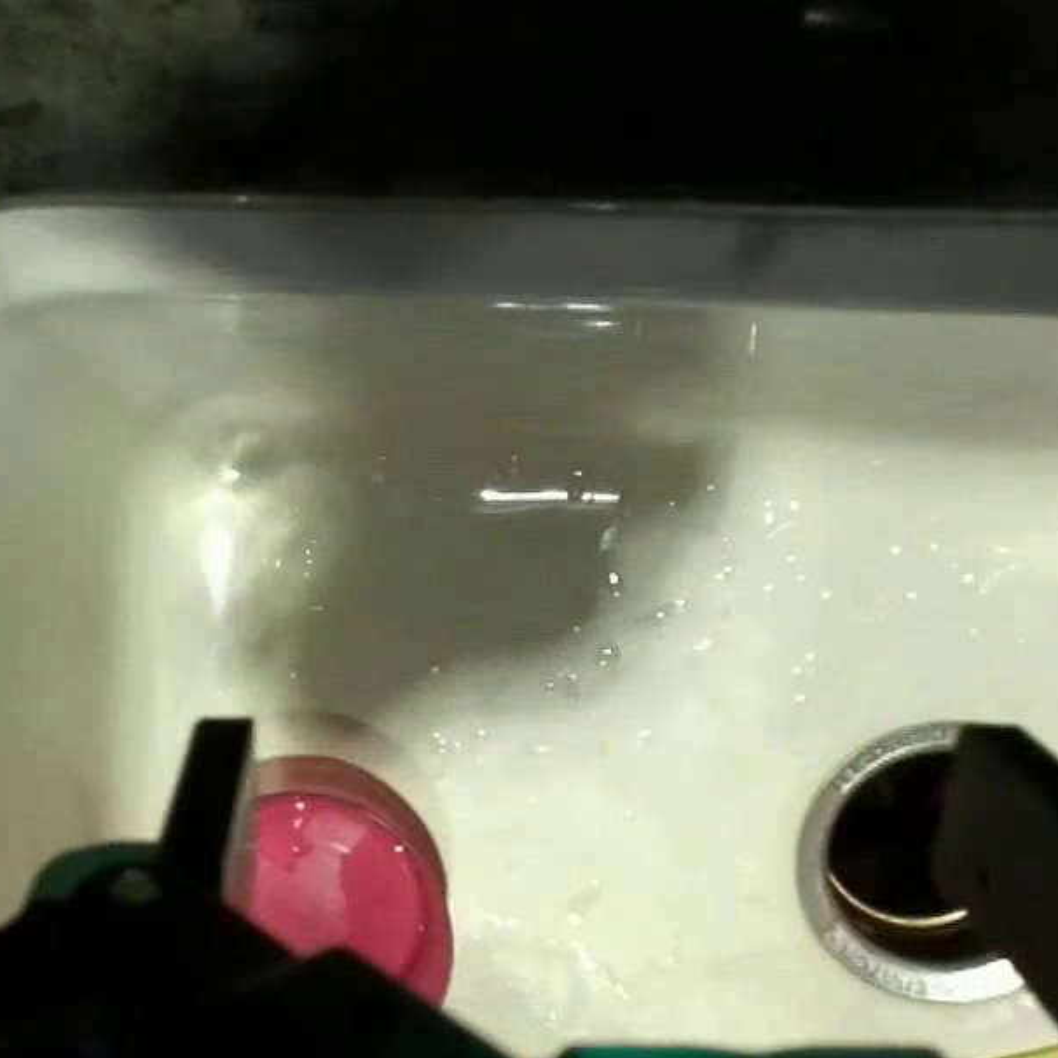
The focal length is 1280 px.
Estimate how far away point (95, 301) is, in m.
0.34
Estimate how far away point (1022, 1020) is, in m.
0.50
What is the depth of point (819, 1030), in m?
0.52
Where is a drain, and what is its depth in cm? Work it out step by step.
Pixel: (891, 927)
Endpoints: (865, 748), (925, 999)
Apparent size = sqrt((925 - 865)^2 + (999 - 748)^2) = 258 px
Real size: about 10.5 cm
Depth = focal length * real size / apparent size = 1280 * 10.5 / 258 = 52.1 cm
